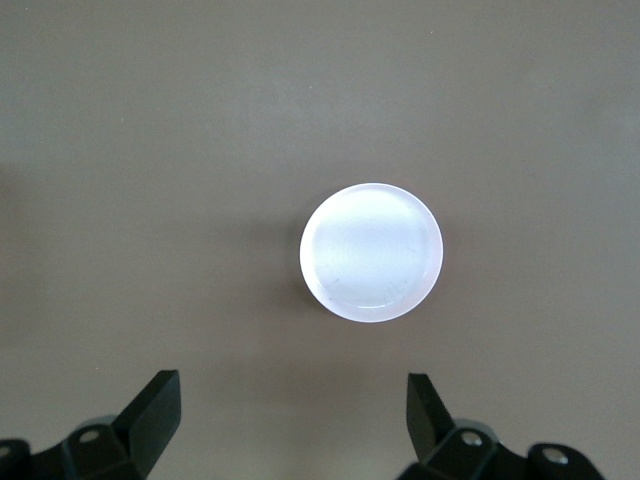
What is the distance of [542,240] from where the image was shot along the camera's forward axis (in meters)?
0.518

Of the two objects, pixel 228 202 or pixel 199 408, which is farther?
pixel 199 408

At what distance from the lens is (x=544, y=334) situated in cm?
54.2

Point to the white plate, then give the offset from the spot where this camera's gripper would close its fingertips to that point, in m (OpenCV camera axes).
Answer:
[370, 251], offset (0.075, -0.046, 0.354)

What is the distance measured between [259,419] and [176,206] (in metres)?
0.328

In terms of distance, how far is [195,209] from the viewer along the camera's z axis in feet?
1.671

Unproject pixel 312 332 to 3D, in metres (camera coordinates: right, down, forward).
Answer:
(-0.014, 0.127, 0.541)

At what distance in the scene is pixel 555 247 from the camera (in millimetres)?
519

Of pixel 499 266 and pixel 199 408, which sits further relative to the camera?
pixel 199 408

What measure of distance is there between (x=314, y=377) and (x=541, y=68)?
1.656 feet

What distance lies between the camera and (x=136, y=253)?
520 millimetres

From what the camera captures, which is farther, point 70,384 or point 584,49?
point 70,384

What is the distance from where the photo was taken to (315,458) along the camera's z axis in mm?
576

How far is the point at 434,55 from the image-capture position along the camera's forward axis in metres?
0.475

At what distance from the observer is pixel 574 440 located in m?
0.572

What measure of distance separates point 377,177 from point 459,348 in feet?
0.878

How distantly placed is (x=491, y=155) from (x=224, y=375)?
47.2 centimetres

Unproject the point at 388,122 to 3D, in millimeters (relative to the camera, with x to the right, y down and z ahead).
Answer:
(84, -151, 489)
